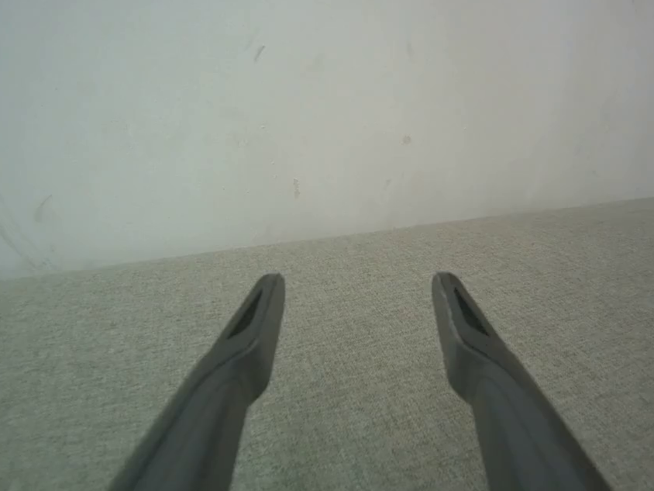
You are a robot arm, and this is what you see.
Point 373,143: how much farther than point 120,52, in millimetres? Reply in plain English. -> The front-to-back separation from point 120,52 back to point 373,143 is 93mm.
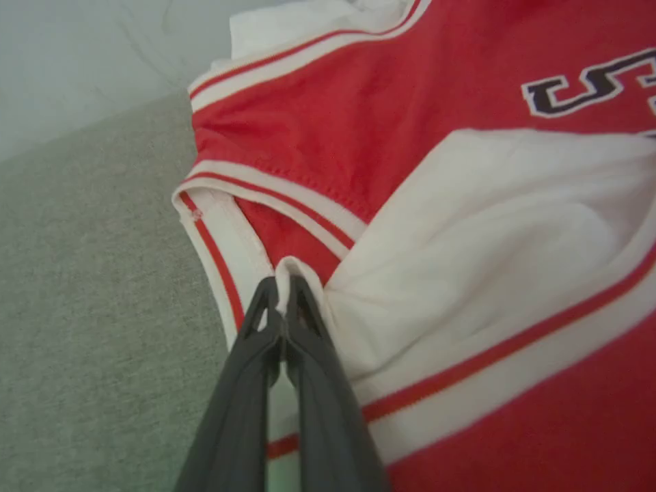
Point 294,50: how much farther than point 102,285, in millimetres? Reply in plain English. -> The front-to-back separation from point 102,285 back to point 294,50 is 43mm.
